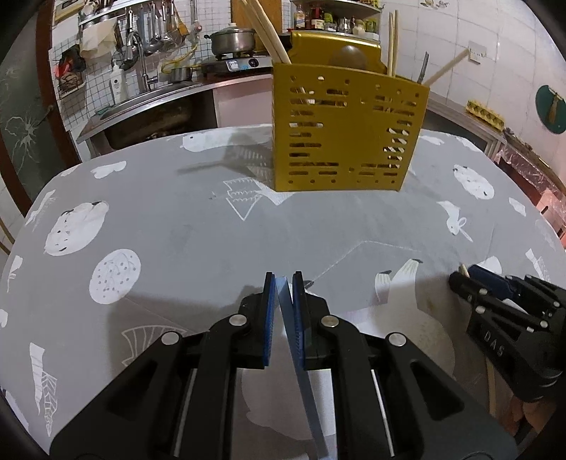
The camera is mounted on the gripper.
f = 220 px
Range to the grey tablecloth located at (198, 226)? Reply in plain English.
=> About 18.7 cm from the camera.
What's the distance from my viewpoint to the pot located at (233, 40)? Reply in plain English.
=> I'd estimate 80.6 cm.
Which would the camera see as farther away: the yellow utensil holder located at (347, 130) or the steel sink located at (141, 109)? Reply in plain English.
=> That's the steel sink.
Report the point-to-point distance between the pot located at (233, 40) and the yellow utensil holder located at (347, 130). Reply in plain English.
=> I'd say 111.3 cm.
Can you tell me whether the spot at pixel (399, 256) or the thin flat blue strip located at (305, 384) is closer to the camera? Reply in plain English.
=> The thin flat blue strip located at (305, 384) is in front.
Not the pixel distance, the real one: how far is the grey tablecloth located at (198, 226) from the thin flat blue strip located at (305, 384)? Reply in plain English.
=> Close to 15.3 cm.
distance from camera to the spot at pixel (352, 306)? Reply in plain English.
=> It's 13.9 cm away.
